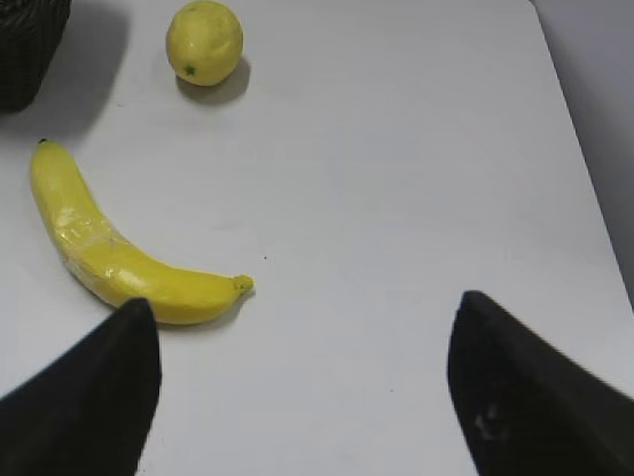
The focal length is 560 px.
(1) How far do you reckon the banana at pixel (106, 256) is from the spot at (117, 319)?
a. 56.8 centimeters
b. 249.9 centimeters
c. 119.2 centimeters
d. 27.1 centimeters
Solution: d. 27.1 centimeters
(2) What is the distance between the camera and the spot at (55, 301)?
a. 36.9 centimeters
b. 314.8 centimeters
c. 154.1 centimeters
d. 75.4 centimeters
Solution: a. 36.9 centimeters
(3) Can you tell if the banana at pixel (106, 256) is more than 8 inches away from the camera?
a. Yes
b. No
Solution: a. Yes
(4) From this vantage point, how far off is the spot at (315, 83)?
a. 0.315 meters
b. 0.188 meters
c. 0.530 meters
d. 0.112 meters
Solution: c. 0.530 meters
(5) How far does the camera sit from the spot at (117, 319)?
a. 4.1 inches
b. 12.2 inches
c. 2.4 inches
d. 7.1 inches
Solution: a. 4.1 inches
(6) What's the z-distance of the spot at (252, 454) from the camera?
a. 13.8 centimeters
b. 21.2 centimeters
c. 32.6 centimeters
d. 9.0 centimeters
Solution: c. 32.6 centimeters
